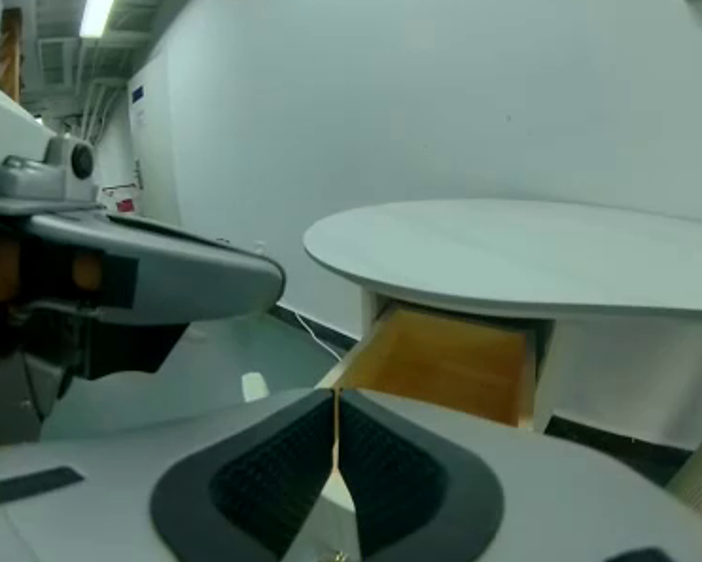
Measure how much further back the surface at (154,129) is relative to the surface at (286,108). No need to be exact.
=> about 104 cm
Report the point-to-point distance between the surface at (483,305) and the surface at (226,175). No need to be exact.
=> about 172 cm
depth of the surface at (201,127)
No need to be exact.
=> about 159 cm
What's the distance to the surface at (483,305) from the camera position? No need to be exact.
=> about 22 cm
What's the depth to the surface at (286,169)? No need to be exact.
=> about 121 cm
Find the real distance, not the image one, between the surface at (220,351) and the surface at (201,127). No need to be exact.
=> about 143 cm
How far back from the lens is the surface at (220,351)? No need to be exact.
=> about 146 cm
